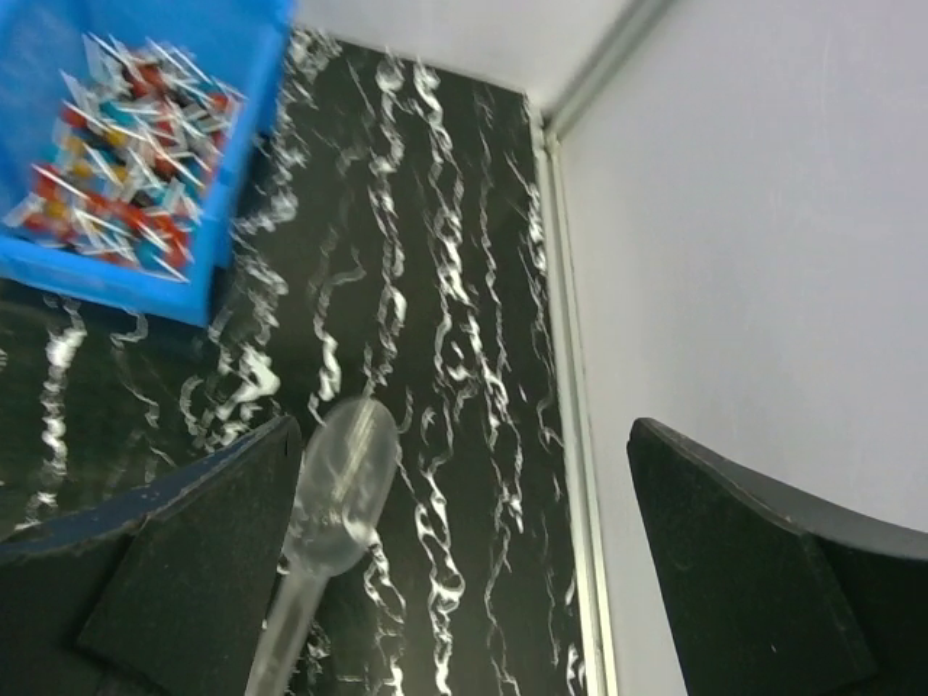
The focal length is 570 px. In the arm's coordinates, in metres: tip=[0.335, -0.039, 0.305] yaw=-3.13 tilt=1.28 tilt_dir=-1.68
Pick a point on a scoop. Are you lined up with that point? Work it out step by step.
Scoop: at (350, 457)
Where the gripper would land if it went straight down: (314, 528)
Gap right in the image ≈ 0.022 m
Gap up in the image ≈ 0.053 m
Image right, in the arm's axes = (cos(yaw), sin(yaw)) = (cos(-3.13), sin(-3.13)) = (-1.000, -0.012)
Image up, in the arm's axes = (-sin(yaw), cos(yaw)) = (0.012, -1.000)
Move = gap right × image right + gap up × image up = 0.022 × (-1.000, -0.012) + 0.053 × (0.012, -1.000) = (-0.021, -0.053) m
New position = tip + move = (0.335, -0.039) + (-0.021, -0.053) = (0.314, -0.092) m
Length of the move = √((-0.021)² + (-0.053)²) = 0.057 m
Lined up (within 0.02 m)? 0.057 ≥ 0.02, so no
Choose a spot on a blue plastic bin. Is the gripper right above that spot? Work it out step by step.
Blue plastic bin: at (237, 36)
Where the gripper would land if it went straight down: (314, 528)
Gap right in the image ≈ -0.101 m
Gap up in the image ≈ 0.355 m
Image right, in the arm's axes = (cos(yaw), sin(yaw)) = (cos(-3.13), sin(-3.13)) = (-1.000, -0.012)
Image up, in the arm's axes = (-sin(yaw), cos(yaw)) = (0.012, -1.000)
Move = gap right × image right + gap up × image up = -0.101 × (-1.000, -0.012) + 0.355 × (0.012, -1.000) = (0.105, -0.354) m
New position = tip + move = (0.335, -0.039) + (0.105, -0.354) = (0.440, -0.393) m
Length of the move = √(0.105² + (-0.354)²) = 0.369 m
Lined up (within 0.02 m)? 0.369 ≥ 0.02, so no
